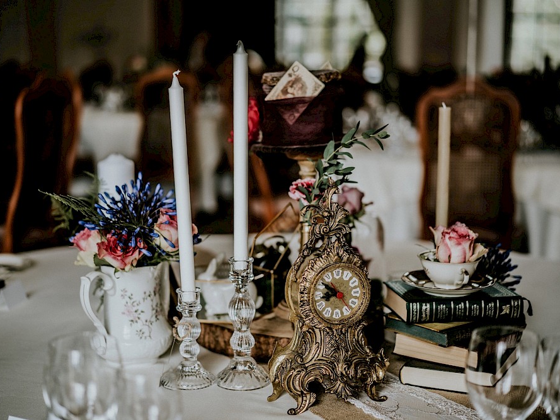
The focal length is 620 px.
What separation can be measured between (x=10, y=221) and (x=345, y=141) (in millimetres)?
1531

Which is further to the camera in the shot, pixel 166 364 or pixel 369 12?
pixel 369 12

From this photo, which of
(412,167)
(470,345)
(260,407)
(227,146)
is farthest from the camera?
(227,146)

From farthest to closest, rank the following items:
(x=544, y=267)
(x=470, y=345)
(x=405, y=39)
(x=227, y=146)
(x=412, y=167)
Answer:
(x=405, y=39) → (x=227, y=146) → (x=412, y=167) → (x=544, y=267) → (x=470, y=345)

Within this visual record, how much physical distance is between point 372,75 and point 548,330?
650 cm

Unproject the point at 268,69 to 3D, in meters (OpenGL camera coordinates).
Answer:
(-0.02, 0.24, -1.07)

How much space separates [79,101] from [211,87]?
114 inches

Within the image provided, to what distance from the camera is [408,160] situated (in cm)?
290

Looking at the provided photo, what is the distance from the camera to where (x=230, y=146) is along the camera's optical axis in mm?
3339

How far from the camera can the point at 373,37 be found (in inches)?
296

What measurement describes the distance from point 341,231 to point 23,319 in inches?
24.4

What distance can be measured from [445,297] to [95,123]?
158 inches

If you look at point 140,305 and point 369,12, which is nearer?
point 140,305

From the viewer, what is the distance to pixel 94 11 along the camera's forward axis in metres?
7.11

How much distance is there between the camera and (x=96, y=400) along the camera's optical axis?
564 mm

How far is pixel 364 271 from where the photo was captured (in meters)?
0.79

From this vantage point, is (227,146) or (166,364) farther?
(227,146)

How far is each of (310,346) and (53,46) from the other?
22.8 feet

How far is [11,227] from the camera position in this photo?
6.53 feet

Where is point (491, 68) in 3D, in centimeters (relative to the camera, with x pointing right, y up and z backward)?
(233, 156, -683)

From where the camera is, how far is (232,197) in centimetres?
461

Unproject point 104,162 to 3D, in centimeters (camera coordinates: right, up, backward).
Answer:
(-31, 8, -107)

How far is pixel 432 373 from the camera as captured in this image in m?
0.82
